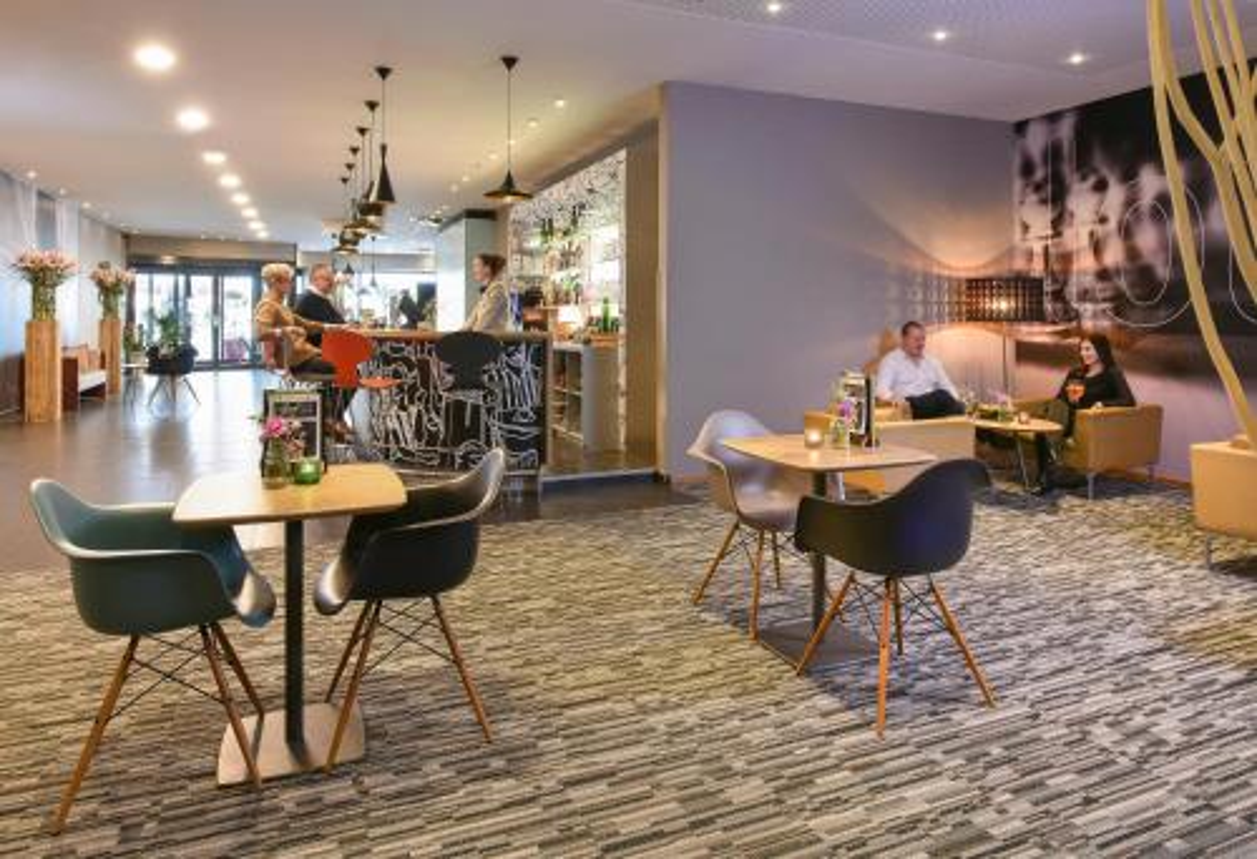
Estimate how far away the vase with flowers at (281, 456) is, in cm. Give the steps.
Endpoints: (277, 415), (277, 487)
Real span ≈ 23.4 cm
Span in pixels = 487 - 415 = 72 px
Focal length ≈ 880 px
Depth = focal length · real span / span in pixels = 880 · 23.4 / 72 = 286.0 cm
